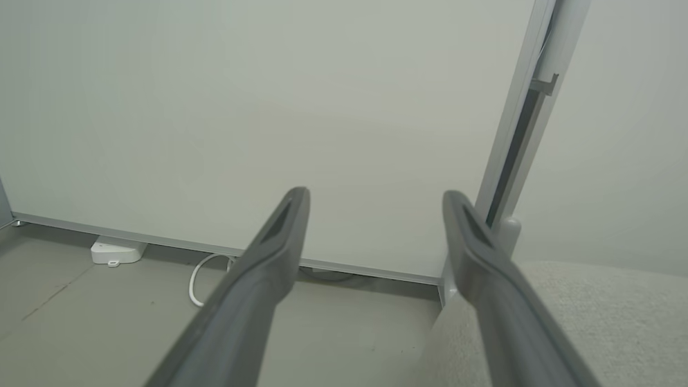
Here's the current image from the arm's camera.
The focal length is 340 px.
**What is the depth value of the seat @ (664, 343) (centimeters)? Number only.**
21.6

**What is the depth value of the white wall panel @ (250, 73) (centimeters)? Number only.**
55.3

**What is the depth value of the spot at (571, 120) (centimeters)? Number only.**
50.6

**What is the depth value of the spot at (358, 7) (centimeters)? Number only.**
48.5

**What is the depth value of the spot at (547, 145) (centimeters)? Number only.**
53.2

